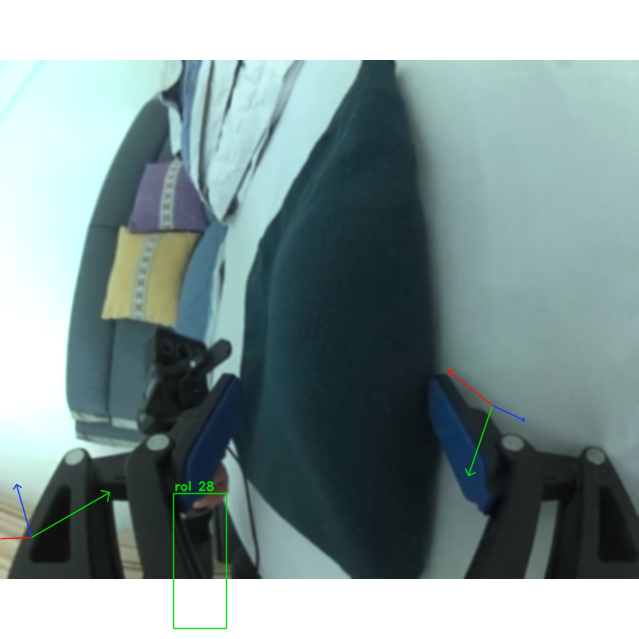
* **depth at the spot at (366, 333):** 13 cm
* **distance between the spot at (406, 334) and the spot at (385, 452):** 5 cm
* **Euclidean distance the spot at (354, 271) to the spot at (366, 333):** 3 cm
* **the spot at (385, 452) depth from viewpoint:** 12 cm
